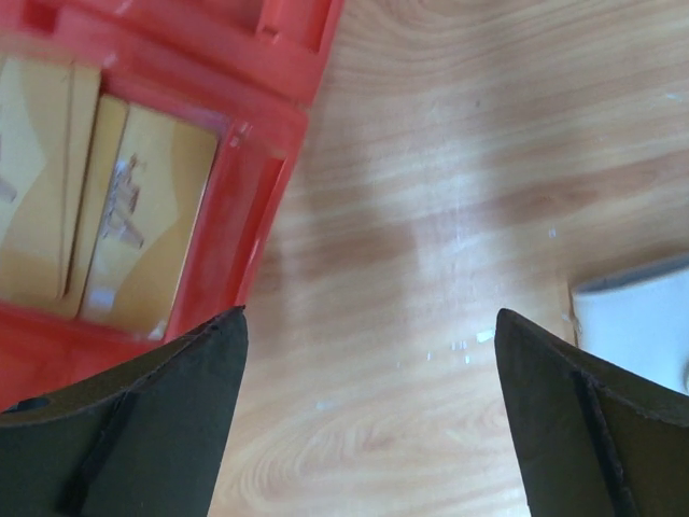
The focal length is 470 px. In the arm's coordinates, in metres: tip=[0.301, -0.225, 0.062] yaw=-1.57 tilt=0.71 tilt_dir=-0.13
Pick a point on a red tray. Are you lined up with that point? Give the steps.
Red tray: pixel (276, 140)
Where the gripper would land if it went straight down: (356, 282)
Gap right in the image ≈ -0.030 m
Gap up in the image ≈ 0.055 m
Image right, in the arm's axes = (cos(yaw), sin(yaw)) = (cos(-1.57), sin(-1.57)) = (0.001, -1.000)
Image up, in the arm's axes = (-sin(yaw), cos(yaw)) = (1.000, 0.001)
Move = gap right · image right + gap up · image up = -0.030 · (0.001, -1.000) + 0.055 · (1.000, 0.001) = (0.055, 0.030) m
Goal = tip + move = (0.301, -0.225) + (0.055, 0.030) = (0.356, -0.195) m
Length of the move = √(0.055² + 0.030²) = 0.063 m
Lined up (within 0.02 m)? 0.063 ≥ 0.02, so no
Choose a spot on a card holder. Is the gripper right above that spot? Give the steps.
Card holder: pixel (669, 323)
Where the gripper would land if it went straight down: (356, 282)
Gap right in the image ≈ 0.132 m
Gap up in the image ≈ -0.015 m
Image right, in the arm's axes = (cos(yaw), sin(yaw)) = (cos(-1.57), sin(-1.57)) = (0.001, -1.000)
Image up, in the arm's axes = (-sin(yaw), cos(yaw)) = (1.000, 0.001)
Move = gap right · image right + gap up · image up = 0.132 · (0.001, -1.000) + (-0.015) · (1.000, 0.001) = (-0.015, -0.132) m
Goal = tip + move = (0.301, -0.225) + (-0.015, -0.132) = (0.286, -0.357) m
Length of the move = √((-0.015)² + (-0.132)²) = 0.133 m
Lined up (within 0.02 m)? 0.133 ≥ 0.02, so no
